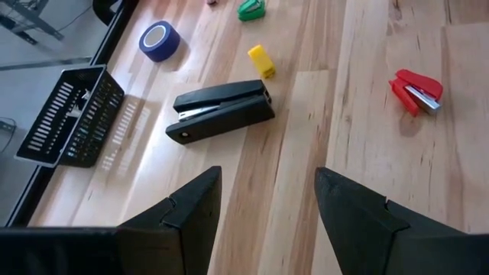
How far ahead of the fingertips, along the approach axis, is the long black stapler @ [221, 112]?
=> 15.8 cm
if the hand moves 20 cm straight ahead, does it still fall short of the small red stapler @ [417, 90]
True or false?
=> False
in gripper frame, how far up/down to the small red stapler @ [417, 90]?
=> Up by 2.4 cm
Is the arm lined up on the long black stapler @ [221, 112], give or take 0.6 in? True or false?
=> False
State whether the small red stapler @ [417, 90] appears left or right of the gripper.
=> Right
